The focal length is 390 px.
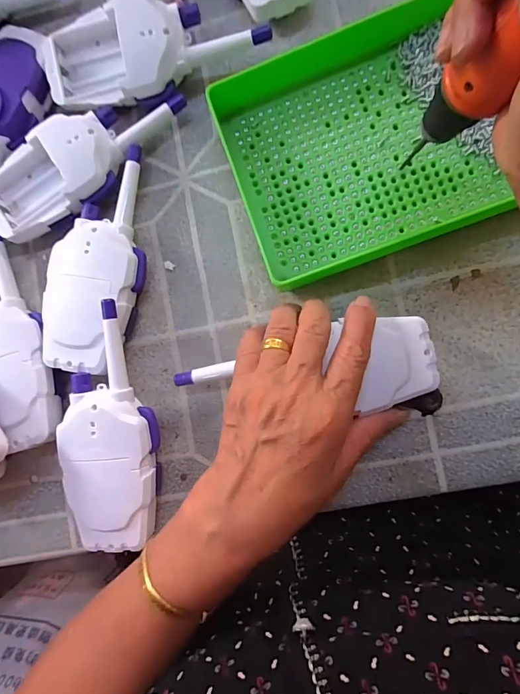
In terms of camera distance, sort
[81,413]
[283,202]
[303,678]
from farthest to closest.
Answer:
[283,202] → [81,413] → [303,678]

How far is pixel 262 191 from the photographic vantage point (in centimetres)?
27.8

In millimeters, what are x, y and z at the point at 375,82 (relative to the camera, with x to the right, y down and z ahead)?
(80, -183, 272)

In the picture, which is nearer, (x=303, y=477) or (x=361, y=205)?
(x=303, y=477)

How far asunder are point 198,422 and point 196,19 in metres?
0.28

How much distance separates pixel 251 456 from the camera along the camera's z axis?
0.21 metres

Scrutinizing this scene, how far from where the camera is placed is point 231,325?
0.29 meters

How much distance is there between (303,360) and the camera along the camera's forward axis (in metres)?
0.22

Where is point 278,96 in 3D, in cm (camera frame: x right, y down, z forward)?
(1.3, -17.9, 28.0)

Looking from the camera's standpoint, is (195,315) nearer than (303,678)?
No

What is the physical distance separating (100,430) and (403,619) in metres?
0.20

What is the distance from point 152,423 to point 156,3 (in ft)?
0.92

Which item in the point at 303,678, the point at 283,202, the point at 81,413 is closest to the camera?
the point at 303,678

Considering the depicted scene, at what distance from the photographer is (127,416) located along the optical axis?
0.25 metres

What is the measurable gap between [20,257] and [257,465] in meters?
0.25

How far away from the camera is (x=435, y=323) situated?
10.69 inches

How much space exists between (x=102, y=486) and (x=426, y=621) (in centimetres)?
20.1

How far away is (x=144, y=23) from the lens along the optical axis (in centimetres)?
26.0

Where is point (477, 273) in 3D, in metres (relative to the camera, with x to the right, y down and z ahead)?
(0.148, -0.050, 0.268)

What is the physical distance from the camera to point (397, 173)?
268 millimetres

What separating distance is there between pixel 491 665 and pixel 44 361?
0.983 feet

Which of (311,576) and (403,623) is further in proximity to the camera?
(311,576)

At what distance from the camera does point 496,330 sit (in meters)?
0.27
